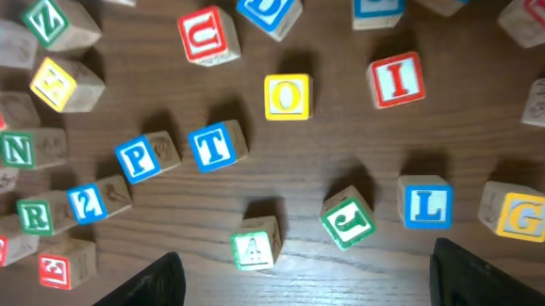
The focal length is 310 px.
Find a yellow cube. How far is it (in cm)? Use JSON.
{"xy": [286, 86], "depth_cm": 20.3}
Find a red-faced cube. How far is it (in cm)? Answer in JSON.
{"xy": [394, 74], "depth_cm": 19.2}
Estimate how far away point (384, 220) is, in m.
0.24
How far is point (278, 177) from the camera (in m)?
0.25
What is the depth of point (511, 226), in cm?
19.7
